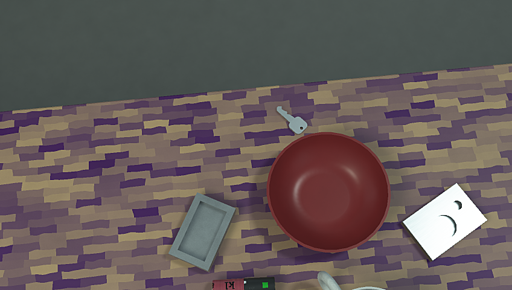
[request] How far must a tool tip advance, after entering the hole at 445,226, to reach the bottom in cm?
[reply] 0.5 cm.
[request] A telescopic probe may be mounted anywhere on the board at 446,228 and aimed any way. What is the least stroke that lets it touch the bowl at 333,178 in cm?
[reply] 3.3 cm.
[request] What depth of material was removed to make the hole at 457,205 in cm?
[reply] 0.7 cm.
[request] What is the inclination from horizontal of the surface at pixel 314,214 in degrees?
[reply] 0°.
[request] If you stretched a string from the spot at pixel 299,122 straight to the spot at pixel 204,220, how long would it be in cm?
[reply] 17.0 cm.
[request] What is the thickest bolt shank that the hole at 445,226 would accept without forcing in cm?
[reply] 2.8 cm.
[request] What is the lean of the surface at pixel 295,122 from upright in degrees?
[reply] 89°.
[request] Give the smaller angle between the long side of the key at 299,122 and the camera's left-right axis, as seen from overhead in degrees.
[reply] 45°.
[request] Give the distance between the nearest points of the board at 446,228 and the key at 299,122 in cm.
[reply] 16.2 cm.
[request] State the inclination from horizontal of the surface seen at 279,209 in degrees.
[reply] 54°.
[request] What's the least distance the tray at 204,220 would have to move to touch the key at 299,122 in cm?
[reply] 12.3 cm.
